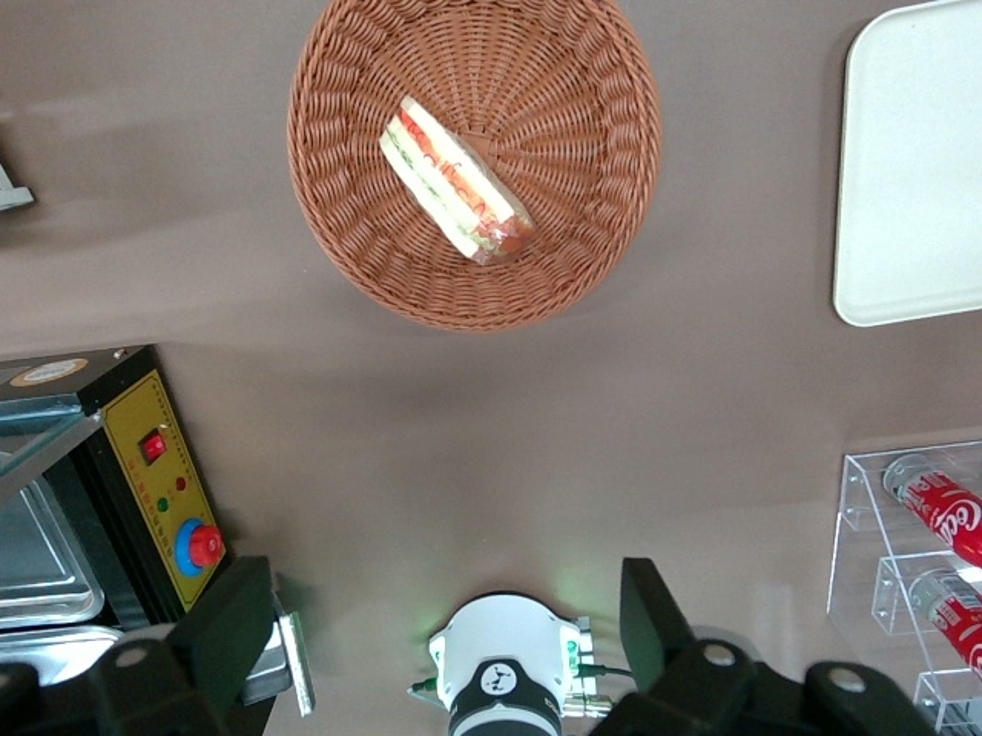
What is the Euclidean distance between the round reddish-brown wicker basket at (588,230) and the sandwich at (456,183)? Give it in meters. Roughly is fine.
0.14 m.
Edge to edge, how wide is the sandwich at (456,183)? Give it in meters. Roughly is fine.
0.05 m.
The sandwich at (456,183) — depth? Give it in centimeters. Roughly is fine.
43 cm.
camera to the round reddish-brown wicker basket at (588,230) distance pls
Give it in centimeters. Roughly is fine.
52 cm.
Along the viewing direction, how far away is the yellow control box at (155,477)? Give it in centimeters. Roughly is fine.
57 cm.
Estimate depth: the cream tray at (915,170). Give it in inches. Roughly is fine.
20 in.
